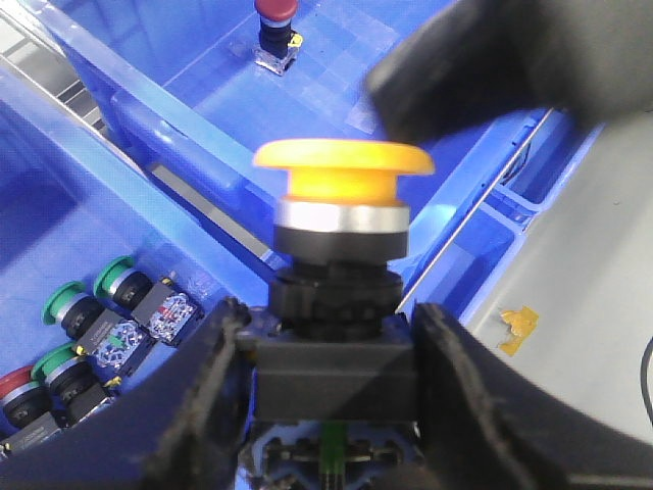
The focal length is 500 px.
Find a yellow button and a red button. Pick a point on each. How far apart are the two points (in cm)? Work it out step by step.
Yellow button: pixel (332, 170), depth ≈ 10.1 cm
Red button: pixel (16, 378), depth ≈ 34.9 cm
Gap across the image ≈ 24.6 cm
Depth gap = 34.9 - 10.1 = 24.8 cm
Total distance = sqrt(gap across the image^2 + depth gap^2) = sqrt(24.6^2 + 24.8^2) = 34.9 cm
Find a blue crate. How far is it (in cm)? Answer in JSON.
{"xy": [176, 50], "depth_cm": 48.1}
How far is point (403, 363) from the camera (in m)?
0.096
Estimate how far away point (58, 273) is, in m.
0.412
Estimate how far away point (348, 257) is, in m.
0.101
